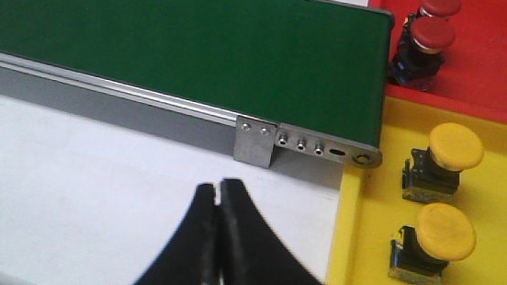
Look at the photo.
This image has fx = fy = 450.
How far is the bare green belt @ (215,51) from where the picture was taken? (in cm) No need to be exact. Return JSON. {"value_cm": 40}
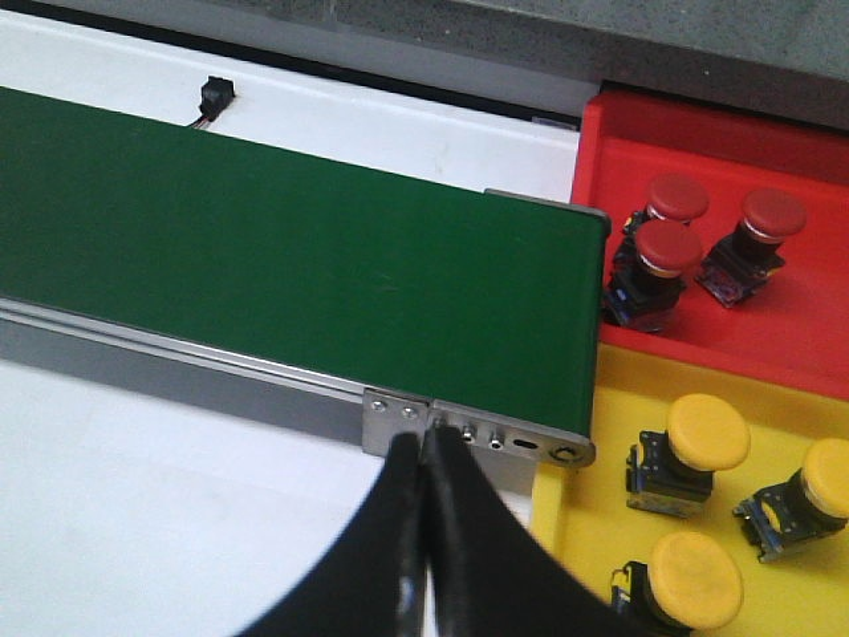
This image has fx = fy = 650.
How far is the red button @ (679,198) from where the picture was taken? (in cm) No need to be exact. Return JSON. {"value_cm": 40}
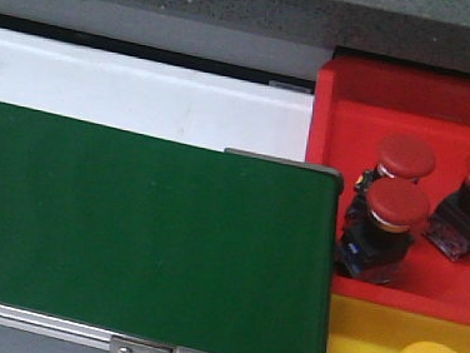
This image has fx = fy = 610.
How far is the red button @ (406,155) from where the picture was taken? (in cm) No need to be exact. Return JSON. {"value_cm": 40}
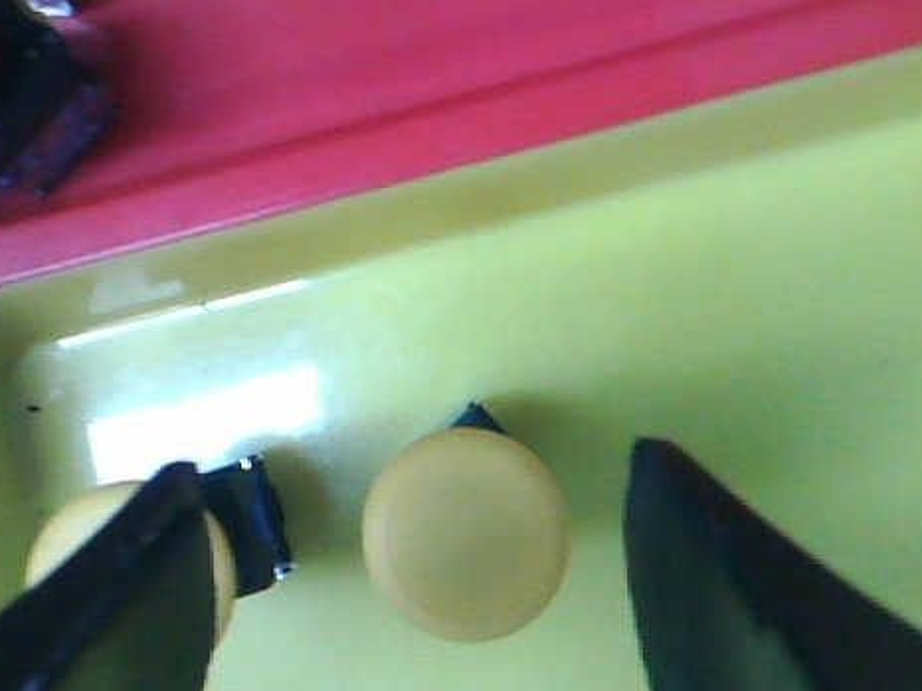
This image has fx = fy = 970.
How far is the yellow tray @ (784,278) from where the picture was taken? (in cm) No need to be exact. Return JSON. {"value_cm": 25}
